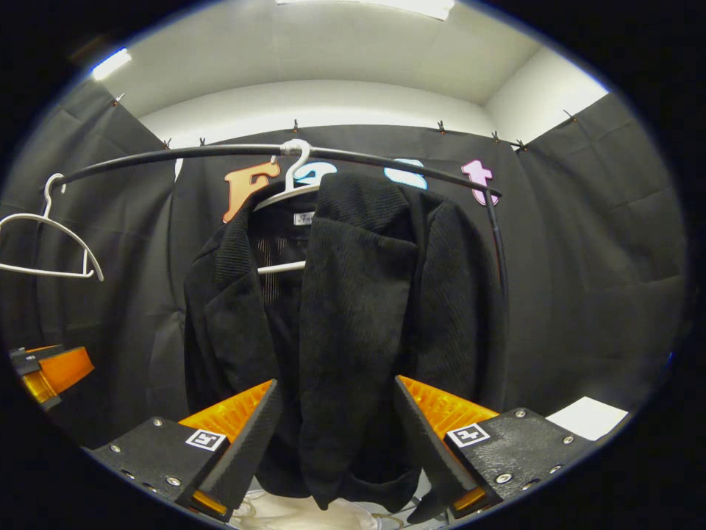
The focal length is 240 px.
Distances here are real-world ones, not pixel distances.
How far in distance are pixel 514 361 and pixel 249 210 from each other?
122.4 centimetres

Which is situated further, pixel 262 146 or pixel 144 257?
pixel 144 257

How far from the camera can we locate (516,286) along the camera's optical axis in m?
0.884

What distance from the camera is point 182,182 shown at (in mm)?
902

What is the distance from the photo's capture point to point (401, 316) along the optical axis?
185 millimetres

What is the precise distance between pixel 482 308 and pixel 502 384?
7.8 centimetres

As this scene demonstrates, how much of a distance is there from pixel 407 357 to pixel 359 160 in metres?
0.299

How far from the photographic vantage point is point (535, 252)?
89.9 centimetres

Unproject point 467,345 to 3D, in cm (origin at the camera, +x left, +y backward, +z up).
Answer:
(-9.2, -16.1, -7.1)

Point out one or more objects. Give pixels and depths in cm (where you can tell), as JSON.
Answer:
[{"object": "black rail", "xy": [184, 154], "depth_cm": 21.9}, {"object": "white hanger", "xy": [293, 165]}, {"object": "black jacket", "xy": [359, 309], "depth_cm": 18.6}, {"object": "white ceiling", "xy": [331, 59]}]

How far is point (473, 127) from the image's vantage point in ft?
5.157

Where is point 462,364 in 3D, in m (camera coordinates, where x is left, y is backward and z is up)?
(-0.088, -0.157, -0.087)

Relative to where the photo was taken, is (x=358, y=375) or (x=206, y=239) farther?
(x=206, y=239)

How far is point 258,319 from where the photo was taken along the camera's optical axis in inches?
8.37

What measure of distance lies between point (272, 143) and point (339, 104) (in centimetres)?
85.3

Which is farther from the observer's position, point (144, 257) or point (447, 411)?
point (144, 257)

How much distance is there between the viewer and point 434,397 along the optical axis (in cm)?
10.7

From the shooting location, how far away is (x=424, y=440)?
0.235ft
